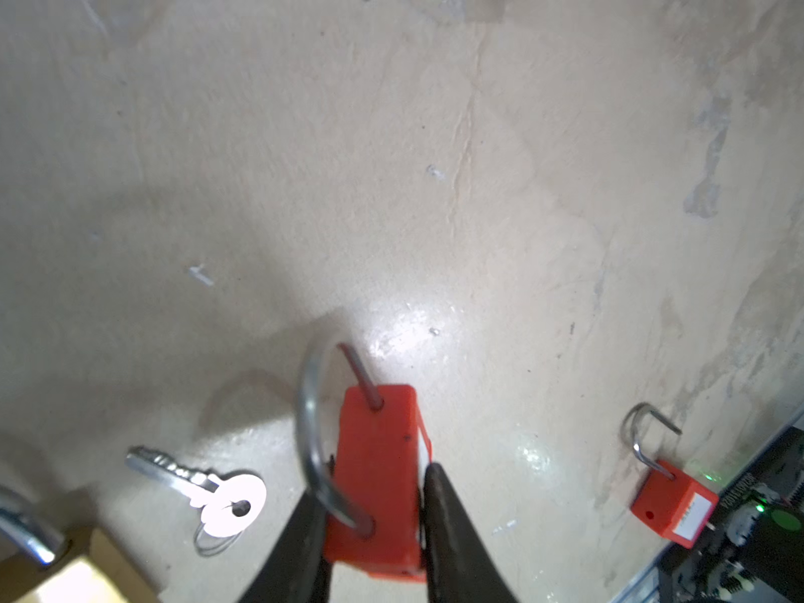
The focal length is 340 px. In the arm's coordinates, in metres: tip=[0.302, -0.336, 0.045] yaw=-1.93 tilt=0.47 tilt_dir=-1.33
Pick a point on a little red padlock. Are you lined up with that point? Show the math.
Little red padlock: at (674, 503)
Spot straight below the gripper: (379, 486)
Gap right in the image ≈ 0.205 m
Gap up in the image ≈ -0.094 m
Image right, in the arm's axes = (cos(yaw), sin(yaw)) = (cos(-1.93), sin(-1.93)) = (-0.352, -0.936)
Image up, in the arm's axes = (-sin(yaw), cos(yaw)) = (0.936, -0.352)
Move = gap right · image right + gap up · image up = 0.205 · (-0.352, -0.936) + (-0.094) · (0.936, -0.352) = (-0.160, -0.159) m
New position = tip + move = (0.302, -0.336) + (-0.160, -0.159) = (0.142, -0.495) m
Length of the move = √((-0.160)² + (-0.159)²) = 0.226 m
Lined up (within 0.02 m)? 0.226 ≥ 0.02, so no
